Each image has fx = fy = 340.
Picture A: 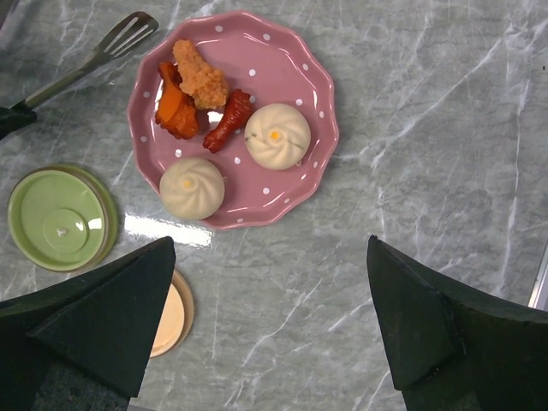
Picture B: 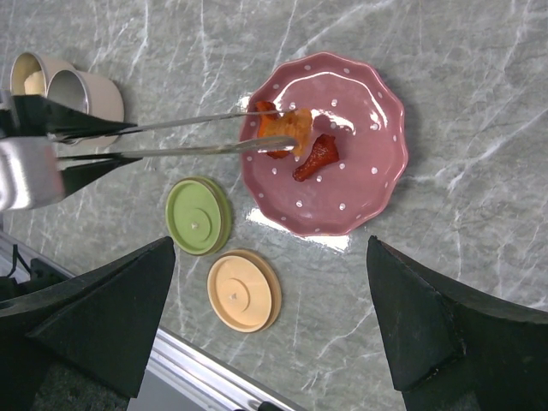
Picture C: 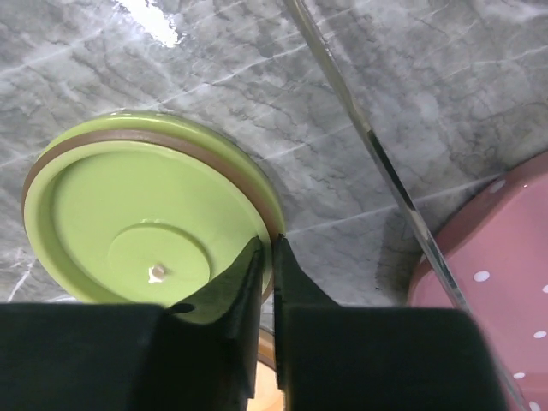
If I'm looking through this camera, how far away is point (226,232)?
14 centimeters.
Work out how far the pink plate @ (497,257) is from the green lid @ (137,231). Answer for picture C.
16 centimeters.
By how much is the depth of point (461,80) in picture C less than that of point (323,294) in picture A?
23 centimeters.
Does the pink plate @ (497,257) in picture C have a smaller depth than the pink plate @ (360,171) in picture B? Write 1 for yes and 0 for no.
1
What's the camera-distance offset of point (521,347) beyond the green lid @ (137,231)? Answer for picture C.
4 centimeters.
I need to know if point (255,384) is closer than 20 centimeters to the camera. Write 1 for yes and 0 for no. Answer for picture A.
0
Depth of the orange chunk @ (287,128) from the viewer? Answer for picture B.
32 centimeters.
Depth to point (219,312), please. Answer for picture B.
47 centimeters.
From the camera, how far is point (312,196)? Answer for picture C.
14 centimeters.
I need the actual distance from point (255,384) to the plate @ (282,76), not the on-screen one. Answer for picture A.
33 centimeters.
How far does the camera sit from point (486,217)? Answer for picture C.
12 centimeters.
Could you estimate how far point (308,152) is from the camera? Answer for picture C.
13 centimeters.
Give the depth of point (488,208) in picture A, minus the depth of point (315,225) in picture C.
18 centimeters.
